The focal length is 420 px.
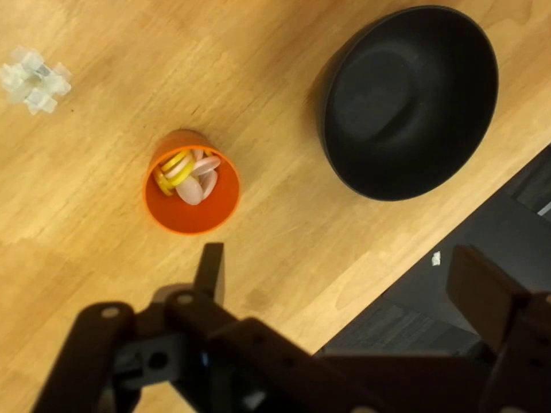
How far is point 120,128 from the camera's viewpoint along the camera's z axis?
375 mm

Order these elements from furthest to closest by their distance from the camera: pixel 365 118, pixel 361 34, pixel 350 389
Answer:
pixel 365 118, pixel 361 34, pixel 350 389

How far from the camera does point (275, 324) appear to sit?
53.5 centimetres

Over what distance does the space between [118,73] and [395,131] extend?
0.28 meters

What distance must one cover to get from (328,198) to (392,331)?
1414 millimetres

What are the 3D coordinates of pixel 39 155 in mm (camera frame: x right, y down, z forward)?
(-209, -45, 364)

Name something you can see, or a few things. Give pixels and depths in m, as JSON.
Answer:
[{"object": "tape", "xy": [33, 80], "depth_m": 0.338}]

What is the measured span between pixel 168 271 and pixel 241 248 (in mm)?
84

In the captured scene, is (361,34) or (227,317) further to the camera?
(361,34)

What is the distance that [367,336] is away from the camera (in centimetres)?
170.1

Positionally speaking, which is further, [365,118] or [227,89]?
[365,118]

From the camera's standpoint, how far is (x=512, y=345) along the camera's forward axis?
9.3 centimetres

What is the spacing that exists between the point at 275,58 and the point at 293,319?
31.9cm

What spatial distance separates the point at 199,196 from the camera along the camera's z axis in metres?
0.37

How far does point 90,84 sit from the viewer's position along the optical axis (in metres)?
0.35

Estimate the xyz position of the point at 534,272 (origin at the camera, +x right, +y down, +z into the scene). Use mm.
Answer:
(624, 161, 1050)

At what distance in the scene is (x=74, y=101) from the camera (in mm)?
354

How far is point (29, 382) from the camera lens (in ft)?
1.53
